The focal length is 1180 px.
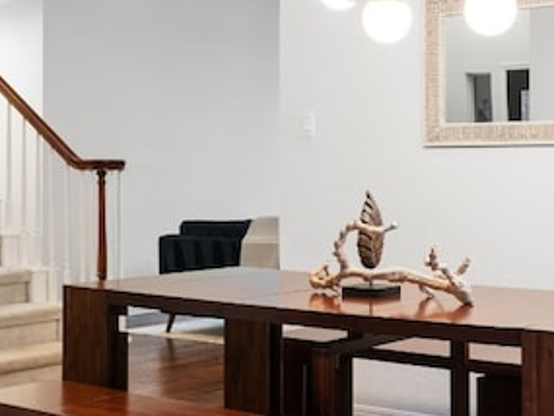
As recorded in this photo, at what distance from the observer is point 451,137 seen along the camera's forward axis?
4.87m

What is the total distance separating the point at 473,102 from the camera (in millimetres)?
4807

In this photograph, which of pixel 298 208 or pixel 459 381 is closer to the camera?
pixel 459 381

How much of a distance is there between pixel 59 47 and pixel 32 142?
70cm

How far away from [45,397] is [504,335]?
1.41 meters

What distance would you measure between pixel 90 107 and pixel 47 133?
1.58 m

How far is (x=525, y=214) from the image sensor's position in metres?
4.70

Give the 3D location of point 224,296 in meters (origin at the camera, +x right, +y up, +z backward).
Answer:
(-0.16, -0.27, -3.56)

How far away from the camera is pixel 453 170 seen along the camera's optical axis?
4885 mm

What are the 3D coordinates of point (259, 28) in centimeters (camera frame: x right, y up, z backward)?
(-15, 153, -997)

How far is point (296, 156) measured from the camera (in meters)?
5.39

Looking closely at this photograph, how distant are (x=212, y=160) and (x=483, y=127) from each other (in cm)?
498

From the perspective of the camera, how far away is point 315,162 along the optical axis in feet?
17.4

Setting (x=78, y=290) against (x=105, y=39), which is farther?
(x=105, y=39)

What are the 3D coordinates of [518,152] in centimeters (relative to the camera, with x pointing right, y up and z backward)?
(96, 22, -471)

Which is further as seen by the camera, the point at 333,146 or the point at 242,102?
the point at 242,102

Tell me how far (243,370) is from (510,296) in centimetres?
89

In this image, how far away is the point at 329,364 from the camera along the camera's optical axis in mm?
3904

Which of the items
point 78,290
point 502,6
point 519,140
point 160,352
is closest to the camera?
point 502,6

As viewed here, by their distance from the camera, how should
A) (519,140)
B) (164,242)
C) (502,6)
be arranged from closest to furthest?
(502,6) → (519,140) → (164,242)

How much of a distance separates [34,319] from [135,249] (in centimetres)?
245

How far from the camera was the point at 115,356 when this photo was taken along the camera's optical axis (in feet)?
12.6

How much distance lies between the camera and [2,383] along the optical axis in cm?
594
